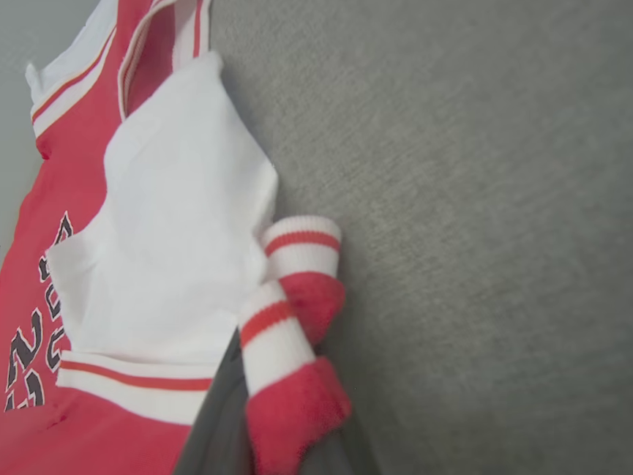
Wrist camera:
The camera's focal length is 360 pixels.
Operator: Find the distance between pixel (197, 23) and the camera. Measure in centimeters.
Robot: About 13.2 cm
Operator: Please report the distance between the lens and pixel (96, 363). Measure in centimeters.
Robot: About 12.9 cm
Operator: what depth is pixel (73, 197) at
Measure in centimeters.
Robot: About 19.2 cm
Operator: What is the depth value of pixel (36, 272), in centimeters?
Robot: About 21.8 cm
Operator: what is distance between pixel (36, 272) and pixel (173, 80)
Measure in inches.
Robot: About 7.5 in
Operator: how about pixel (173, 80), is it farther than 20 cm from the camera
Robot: No
